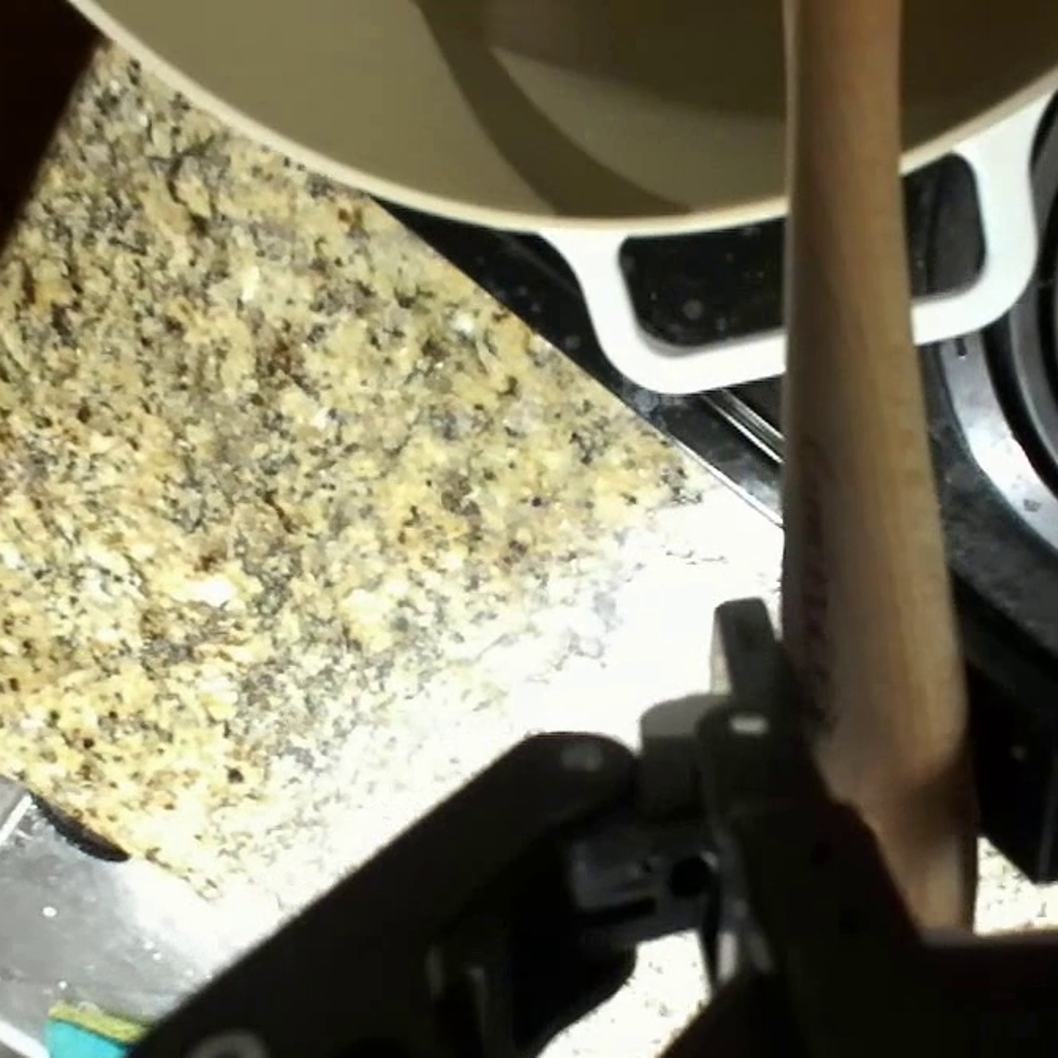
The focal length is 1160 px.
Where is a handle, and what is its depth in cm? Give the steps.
Pixel: (864, 476)
Endpoints: (786, 474), (932, 461)
Size in pixels = √((932 − 786)² + (474 − 461)²) = 147 px
Real size ≈ 1.9 cm
Distance = focal length × real size ÷ size in pixels = 1160 × 1.9 ÷ 147 = 15.0 cm
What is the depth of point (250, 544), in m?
0.47
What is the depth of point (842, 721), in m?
0.14
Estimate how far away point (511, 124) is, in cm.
22.5
